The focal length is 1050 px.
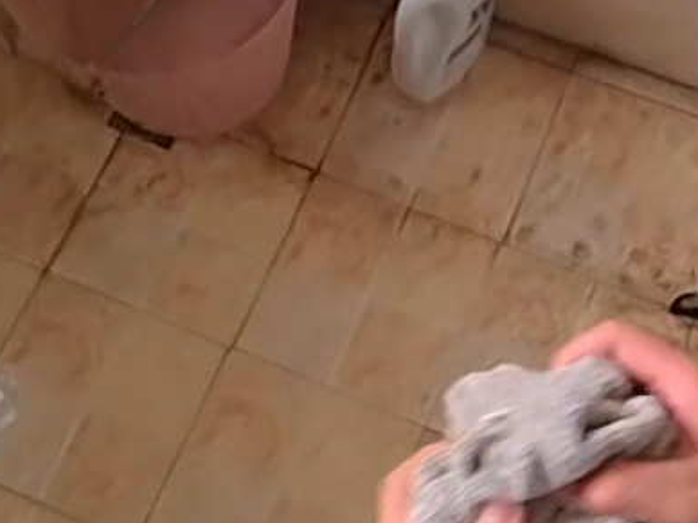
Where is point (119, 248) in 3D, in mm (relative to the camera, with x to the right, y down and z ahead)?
(-331, -18, 1519)

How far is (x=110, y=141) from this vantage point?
1.580m

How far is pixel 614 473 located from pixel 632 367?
2.16 inches

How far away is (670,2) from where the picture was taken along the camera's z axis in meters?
1.466

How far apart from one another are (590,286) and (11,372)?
828mm

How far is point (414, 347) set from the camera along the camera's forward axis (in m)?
1.475

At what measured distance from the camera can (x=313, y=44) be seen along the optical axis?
162.9cm

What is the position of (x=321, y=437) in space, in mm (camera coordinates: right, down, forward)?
(-39, 244, 1441)

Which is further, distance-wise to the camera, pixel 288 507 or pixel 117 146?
pixel 117 146

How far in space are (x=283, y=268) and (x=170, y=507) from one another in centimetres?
37.1

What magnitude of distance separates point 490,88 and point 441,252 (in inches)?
10.98

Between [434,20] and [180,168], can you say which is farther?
[180,168]

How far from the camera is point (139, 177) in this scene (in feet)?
5.167

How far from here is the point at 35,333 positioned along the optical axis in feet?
4.882

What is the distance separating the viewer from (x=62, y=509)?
1404mm

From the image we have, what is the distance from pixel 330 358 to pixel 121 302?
30.6cm

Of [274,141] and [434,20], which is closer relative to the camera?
[434,20]

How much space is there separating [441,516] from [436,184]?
47.31 inches

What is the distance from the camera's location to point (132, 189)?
1565 millimetres

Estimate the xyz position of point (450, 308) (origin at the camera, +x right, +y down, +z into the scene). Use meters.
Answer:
(0.145, 0.067, 1.490)

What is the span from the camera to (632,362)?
42.6 centimetres
